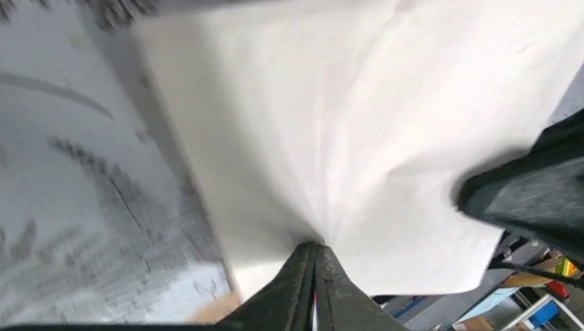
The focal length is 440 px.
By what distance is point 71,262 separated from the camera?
0.108 metres

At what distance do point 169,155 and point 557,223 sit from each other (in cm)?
12.1

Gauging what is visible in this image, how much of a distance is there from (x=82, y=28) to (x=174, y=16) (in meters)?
0.015

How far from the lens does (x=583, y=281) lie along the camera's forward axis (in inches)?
15.90

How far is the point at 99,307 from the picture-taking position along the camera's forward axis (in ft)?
0.421

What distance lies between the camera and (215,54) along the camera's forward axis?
0.283ft

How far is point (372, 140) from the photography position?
0.370 feet

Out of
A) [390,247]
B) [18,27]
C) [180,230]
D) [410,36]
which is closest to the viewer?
[18,27]

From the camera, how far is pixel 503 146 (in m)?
0.123

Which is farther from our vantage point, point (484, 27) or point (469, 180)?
point (469, 180)

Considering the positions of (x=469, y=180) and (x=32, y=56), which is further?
(x=469, y=180)

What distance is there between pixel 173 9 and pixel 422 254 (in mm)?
115

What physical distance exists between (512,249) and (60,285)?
50.2cm

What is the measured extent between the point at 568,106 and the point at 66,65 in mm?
266

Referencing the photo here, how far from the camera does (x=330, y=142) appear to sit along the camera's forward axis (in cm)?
10.8

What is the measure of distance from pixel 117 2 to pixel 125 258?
2.78 inches

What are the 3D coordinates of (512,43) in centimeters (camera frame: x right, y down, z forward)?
(5.1, -2.8, 9.9)

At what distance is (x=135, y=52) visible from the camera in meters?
0.081

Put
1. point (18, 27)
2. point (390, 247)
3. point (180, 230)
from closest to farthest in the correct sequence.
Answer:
point (18, 27), point (180, 230), point (390, 247)

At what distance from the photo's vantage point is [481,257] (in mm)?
156

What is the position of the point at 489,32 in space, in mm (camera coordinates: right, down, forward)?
(44, -30, 97)

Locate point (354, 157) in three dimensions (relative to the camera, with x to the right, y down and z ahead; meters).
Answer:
(0.017, -0.002, 0.115)

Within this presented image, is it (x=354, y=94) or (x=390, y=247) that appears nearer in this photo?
(x=354, y=94)
